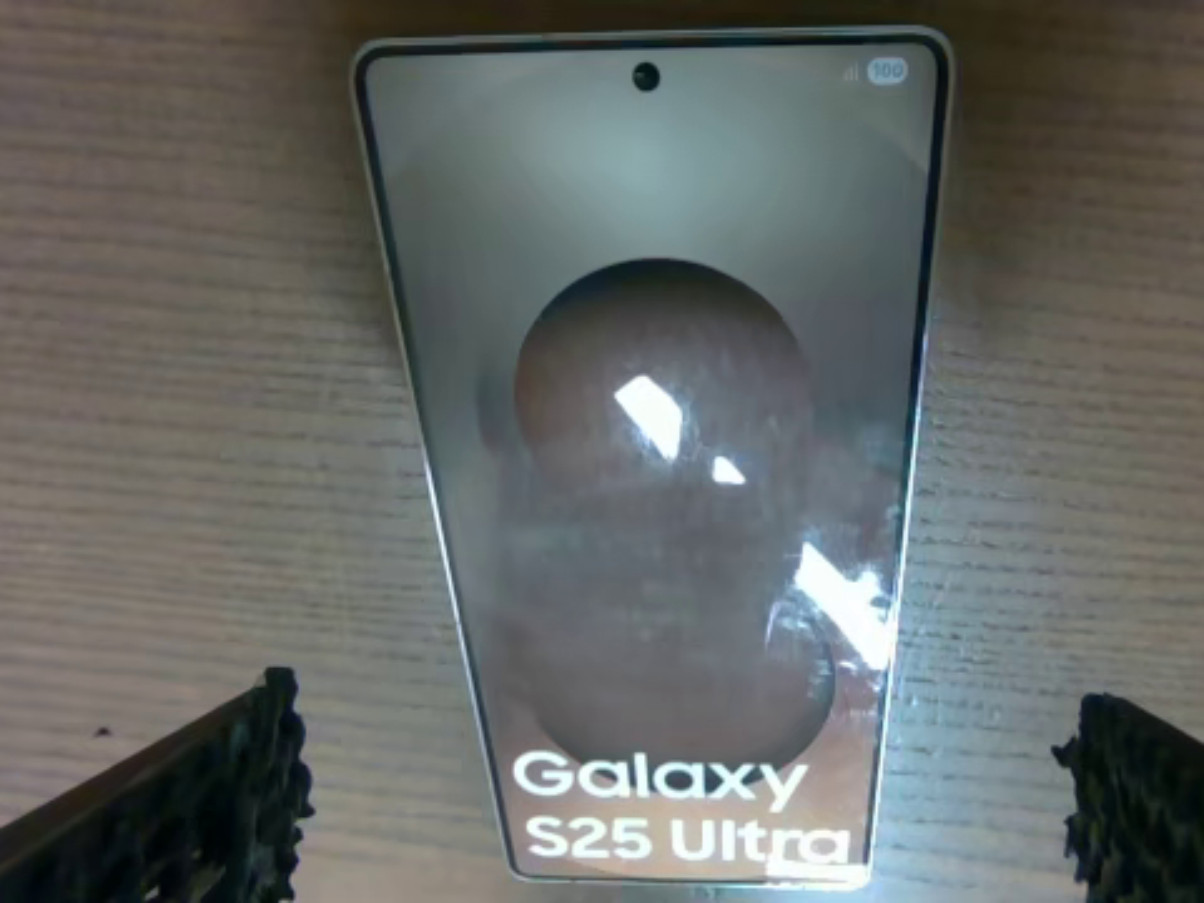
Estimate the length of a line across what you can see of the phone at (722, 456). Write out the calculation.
Real size ≈ 7.5 cm
Edge pixels: (427, 456), (911, 456)
Size in the image = 911 - 427 = 484 px
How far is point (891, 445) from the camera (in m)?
0.125
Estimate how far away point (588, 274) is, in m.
0.112
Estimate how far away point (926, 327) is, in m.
0.117
